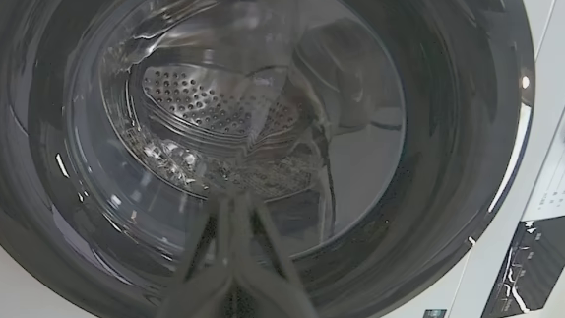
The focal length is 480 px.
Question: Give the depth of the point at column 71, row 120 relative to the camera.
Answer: Approximately 38.8 centimeters.

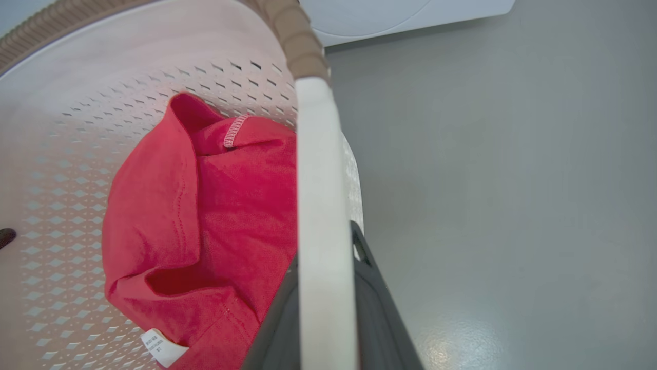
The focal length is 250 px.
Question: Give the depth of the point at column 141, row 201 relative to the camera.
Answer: Approximately 16.3 centimeters.

